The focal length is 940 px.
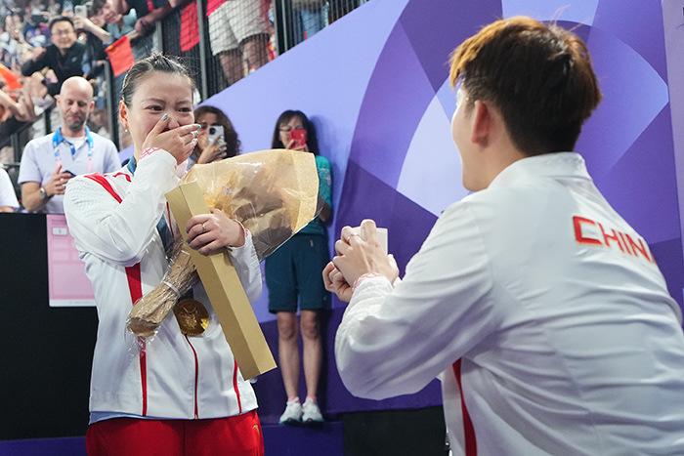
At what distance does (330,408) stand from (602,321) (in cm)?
441

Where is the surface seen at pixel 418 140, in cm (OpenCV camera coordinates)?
(43, -49, 521)

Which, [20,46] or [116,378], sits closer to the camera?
[116,378]

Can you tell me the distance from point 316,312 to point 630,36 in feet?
8.51

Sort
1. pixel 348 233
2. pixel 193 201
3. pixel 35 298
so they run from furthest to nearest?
pixel 35 298, pixel 193 201, pixel 348 233

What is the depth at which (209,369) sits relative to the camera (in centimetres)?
229

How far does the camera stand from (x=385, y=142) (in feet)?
17.9

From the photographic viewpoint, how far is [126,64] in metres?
8.58

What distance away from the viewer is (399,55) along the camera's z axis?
17.7ft

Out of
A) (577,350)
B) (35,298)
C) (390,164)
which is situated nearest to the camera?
(577,350)

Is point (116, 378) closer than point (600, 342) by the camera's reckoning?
No

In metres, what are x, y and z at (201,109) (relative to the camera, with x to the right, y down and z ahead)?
(-0.95, -0.80, 6.30)

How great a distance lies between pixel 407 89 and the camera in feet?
17.4

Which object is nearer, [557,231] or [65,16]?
[557,231]

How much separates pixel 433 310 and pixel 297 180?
3.14 feet

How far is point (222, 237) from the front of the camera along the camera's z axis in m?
2.15

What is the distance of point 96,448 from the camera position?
7.46ft

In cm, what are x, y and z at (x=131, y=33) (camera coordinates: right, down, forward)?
(-193, -178, 857)

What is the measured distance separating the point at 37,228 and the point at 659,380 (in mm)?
2974

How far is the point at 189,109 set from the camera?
2535mm

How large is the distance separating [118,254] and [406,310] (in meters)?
0.94

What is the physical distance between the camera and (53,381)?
3.76 m

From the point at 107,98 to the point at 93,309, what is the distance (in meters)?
5.71
